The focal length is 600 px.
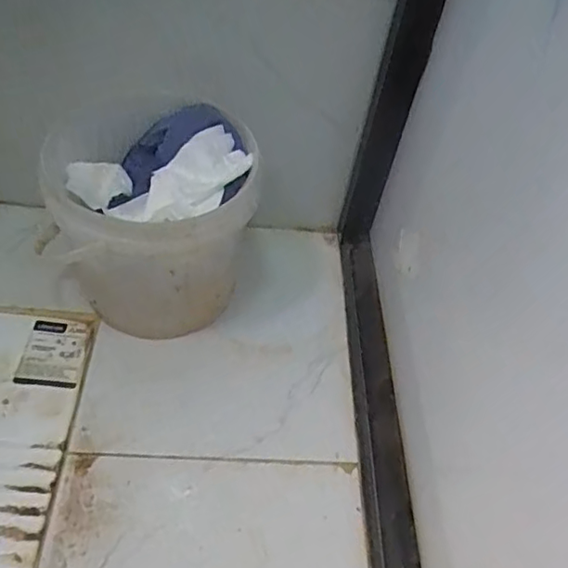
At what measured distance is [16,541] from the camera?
0.587m

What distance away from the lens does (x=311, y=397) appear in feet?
2.412

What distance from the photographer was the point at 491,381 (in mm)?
705

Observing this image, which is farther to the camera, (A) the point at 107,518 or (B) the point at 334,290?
(B) the point at 334,290

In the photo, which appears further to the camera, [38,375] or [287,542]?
[38,375]

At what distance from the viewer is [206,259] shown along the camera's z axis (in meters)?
0.662

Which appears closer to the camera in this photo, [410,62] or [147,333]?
[410,62]

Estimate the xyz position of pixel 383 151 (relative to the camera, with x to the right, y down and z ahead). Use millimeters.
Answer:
(136, -180, 810)

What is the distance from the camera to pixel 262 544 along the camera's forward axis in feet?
1.983

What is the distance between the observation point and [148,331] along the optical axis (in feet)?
2.534

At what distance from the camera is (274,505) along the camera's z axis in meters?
0.634

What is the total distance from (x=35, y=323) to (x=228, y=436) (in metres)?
0.305

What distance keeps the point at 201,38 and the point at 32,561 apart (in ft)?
2.060

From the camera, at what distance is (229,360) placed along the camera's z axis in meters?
0.749

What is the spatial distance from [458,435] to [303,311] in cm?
26.7

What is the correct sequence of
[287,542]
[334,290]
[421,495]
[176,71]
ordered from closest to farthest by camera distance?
[287,542] → [421,495] → [176,71] → [334,290]

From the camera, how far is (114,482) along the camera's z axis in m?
0.638

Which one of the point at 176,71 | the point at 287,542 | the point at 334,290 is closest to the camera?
the point at 287,542

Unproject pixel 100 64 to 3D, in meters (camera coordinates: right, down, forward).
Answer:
(-0.192, -0.229, 0.624)

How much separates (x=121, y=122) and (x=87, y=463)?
438mm

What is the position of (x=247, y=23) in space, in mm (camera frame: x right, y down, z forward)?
(-51, -360, 825)

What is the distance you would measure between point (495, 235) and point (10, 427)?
0.608 meters

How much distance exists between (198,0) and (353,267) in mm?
418
